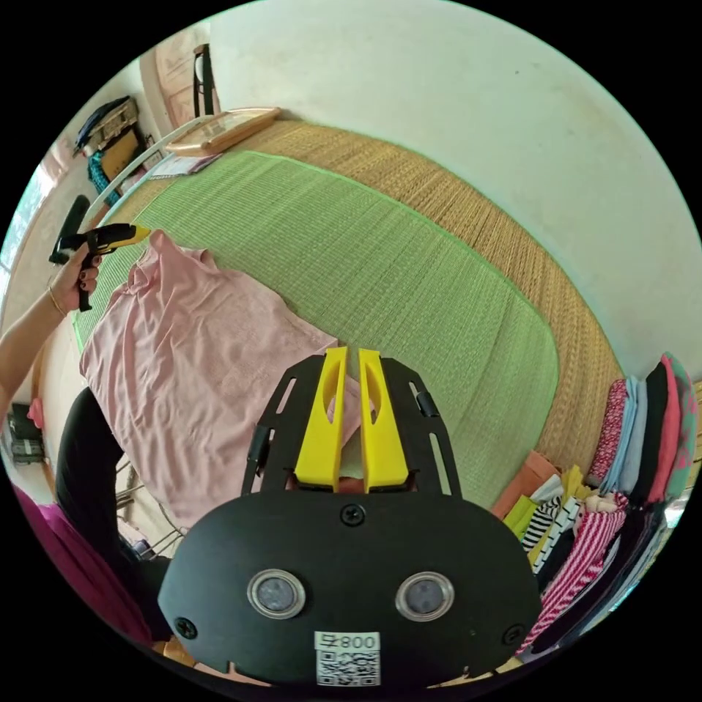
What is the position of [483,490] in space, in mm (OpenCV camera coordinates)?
(294, 306, 332)

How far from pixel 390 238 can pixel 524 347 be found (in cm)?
43.6

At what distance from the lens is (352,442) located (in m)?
0.341

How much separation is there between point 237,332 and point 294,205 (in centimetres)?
35.6

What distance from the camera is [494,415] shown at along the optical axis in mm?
373

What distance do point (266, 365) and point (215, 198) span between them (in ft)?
1.845

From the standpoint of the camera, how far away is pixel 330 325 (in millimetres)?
391

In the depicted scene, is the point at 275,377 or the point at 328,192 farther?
the point at 328,192

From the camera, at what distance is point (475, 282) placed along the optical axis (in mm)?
442

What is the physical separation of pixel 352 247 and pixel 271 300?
21.5 cm

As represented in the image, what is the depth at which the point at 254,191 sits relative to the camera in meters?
0.455

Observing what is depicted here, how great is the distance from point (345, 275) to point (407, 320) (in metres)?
0.161

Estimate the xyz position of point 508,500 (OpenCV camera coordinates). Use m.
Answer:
(0.347, 0.325, 0.296)

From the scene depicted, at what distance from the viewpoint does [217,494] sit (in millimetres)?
275

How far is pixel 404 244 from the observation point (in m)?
0.447

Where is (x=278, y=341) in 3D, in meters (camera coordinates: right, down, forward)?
(-0.130, -0.017, 0.356)

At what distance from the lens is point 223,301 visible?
38.0 cm

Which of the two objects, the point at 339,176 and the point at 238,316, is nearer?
the point at 238,316

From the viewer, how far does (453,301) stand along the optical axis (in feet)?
1.393

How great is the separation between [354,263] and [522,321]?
1.521 feet
